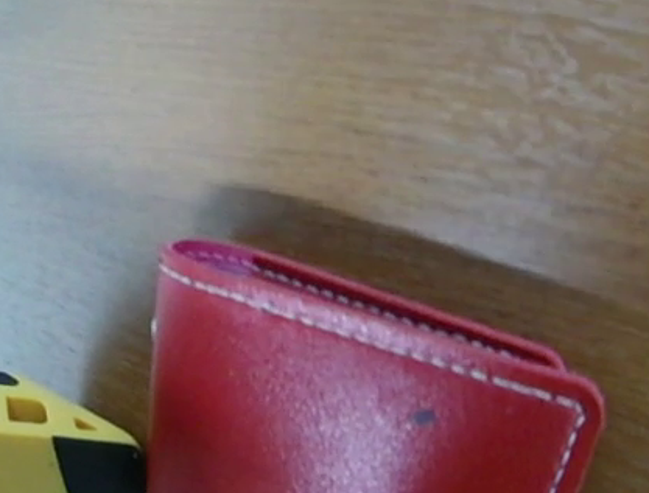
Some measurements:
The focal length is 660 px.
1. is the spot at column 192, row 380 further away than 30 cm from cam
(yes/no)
no
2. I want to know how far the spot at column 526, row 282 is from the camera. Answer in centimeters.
approximately 9.7 cm
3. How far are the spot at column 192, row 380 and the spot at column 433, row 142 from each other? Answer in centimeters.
approximately 5.7 cm
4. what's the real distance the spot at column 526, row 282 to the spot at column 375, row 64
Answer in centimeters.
approximately 4.2 cm
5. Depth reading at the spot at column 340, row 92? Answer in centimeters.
approximately 10.9 cm
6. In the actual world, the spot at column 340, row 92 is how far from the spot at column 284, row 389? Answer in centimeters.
approximately 5.0 cm
